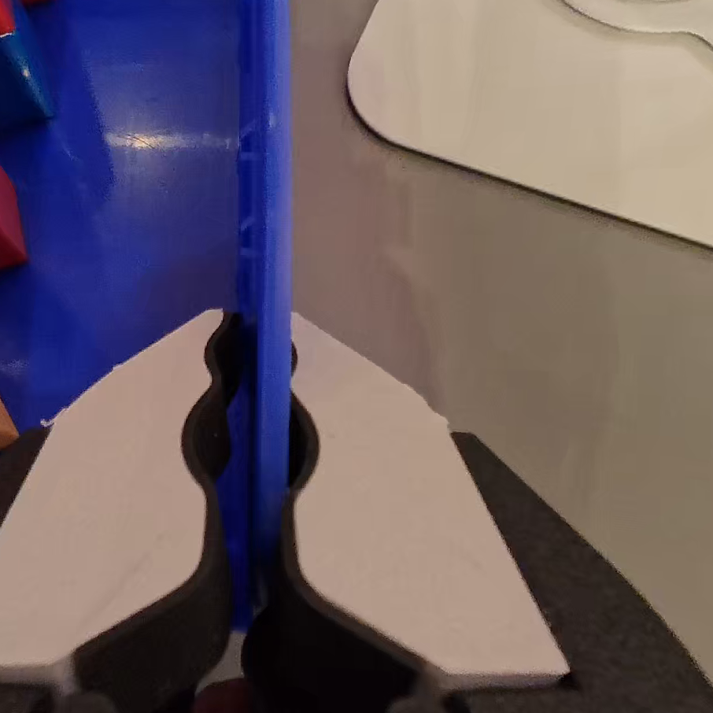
If you measured straight from pixel 690,216 to pixel 655,360 with a ruler, what would you get, in millimeters? Digits only.
52
If you measured straight from pixel 330,534 to pixel 109,308 with a ruler, what would you get, in millimeters? Digits only.
144
If you measured straight from pixel 496,710 to pixel 11,100 with a ruler, what would you get, in millimeters? Digits only.
220
Nearer to camera: pixel 509,294, or pixel 330,534?
pixel 330,534
Tell me the distance from the viewpoint to pixel 655,360. Use millimeters. Digits only.
219
Does the camera see pixel 109,308 from a shorter distance than pixel 690,216?
yes
How far is pixel 11,100 from where the picture was taken, in millimeters? Digits only.
196
i need the depth for pixel 496,710
Use millimeters. Digits only.
62
